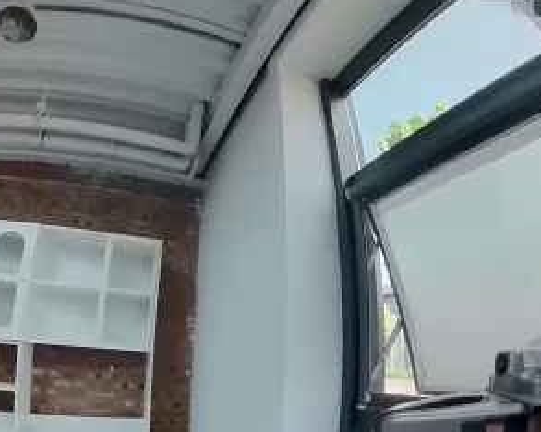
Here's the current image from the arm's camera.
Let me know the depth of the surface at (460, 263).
About 82.8 cm from the camera.
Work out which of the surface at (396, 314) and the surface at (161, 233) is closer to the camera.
The surface at (396, 314) is the nearer one.
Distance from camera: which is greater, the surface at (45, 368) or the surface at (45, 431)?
The surface at (45, 368) is more distant.
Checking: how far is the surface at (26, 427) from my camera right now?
Approximately 79.1 cm.
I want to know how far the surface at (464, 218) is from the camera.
Looks like 84.4 cm.
